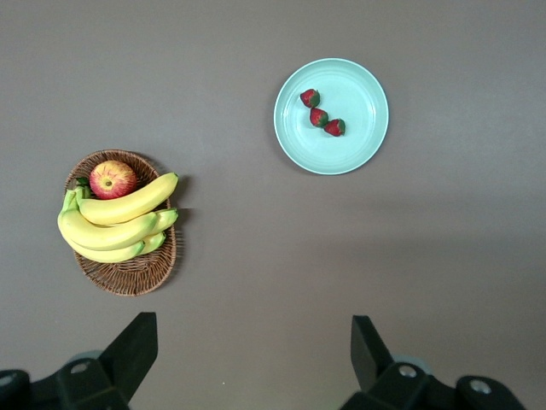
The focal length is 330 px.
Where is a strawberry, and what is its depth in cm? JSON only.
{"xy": [334, 127], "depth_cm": 57.3}
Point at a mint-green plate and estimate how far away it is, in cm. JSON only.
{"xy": [353, 97], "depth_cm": 58.7}
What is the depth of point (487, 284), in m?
0.622
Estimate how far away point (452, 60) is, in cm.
57.4
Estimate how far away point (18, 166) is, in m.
0.642
